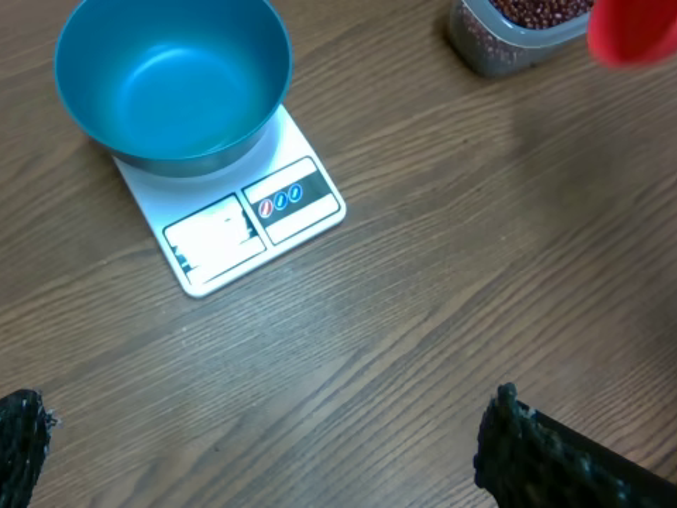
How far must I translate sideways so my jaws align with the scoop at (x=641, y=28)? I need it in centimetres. Right: 23.5 cm
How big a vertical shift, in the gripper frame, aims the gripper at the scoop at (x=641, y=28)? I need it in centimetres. Up: 7.4 cm
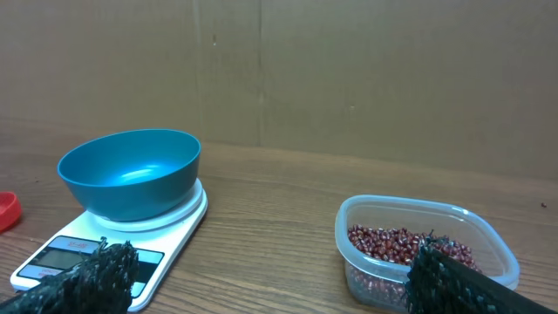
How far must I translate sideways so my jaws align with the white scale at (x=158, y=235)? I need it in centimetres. Left: 14.4 cm
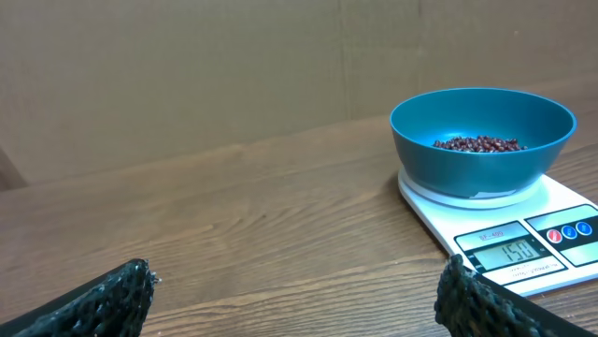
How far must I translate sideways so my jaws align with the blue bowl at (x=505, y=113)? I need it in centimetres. Right: 24.6 cm
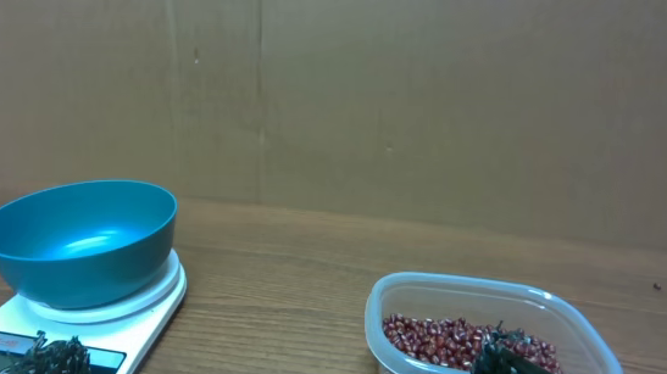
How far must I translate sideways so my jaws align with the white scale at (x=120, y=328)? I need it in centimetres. Left: 14.2 cm
